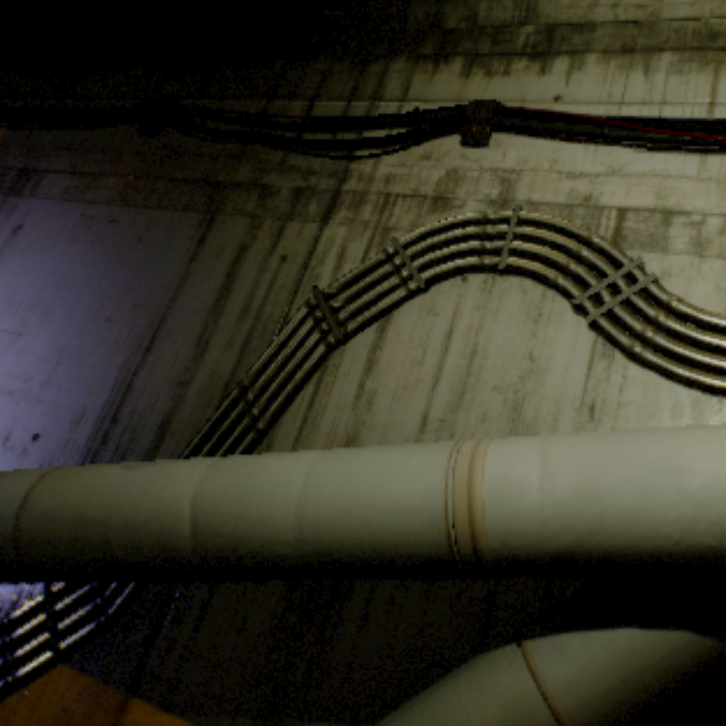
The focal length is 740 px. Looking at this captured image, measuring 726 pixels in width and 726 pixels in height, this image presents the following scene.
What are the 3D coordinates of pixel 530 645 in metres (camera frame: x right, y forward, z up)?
(0.65, 3.02, -1.04)

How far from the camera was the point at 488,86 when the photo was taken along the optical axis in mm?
5060

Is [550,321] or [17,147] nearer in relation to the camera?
[550,321]

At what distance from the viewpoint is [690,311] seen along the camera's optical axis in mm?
3808

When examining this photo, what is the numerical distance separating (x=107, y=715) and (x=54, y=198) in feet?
13.3

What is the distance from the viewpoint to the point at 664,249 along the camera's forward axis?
408cm

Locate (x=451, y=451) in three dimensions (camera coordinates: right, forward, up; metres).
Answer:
(0.35, 2.93, -0.31)

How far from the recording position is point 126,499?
3387 mm

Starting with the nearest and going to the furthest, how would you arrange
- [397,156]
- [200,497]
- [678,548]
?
[678,548], [200,497], [397,156]

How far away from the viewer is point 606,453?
8.67 feet

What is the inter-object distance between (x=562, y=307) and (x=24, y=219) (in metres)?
4.75

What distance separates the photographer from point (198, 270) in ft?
18.0

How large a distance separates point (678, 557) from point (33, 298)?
17.0 ft

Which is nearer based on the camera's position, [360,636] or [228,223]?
[360,636]

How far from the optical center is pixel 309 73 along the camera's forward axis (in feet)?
19.3

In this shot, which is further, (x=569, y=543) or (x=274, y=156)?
(x=274, y=156)

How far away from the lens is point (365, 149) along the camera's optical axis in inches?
209

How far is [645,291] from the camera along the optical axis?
3969 mm

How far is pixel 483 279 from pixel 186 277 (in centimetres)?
225

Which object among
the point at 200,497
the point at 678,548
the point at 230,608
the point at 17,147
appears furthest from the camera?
the point at 17,147

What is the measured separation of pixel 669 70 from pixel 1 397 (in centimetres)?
522

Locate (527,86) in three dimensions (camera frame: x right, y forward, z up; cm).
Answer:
(117, 492, 196)

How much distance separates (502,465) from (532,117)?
2.86 meters
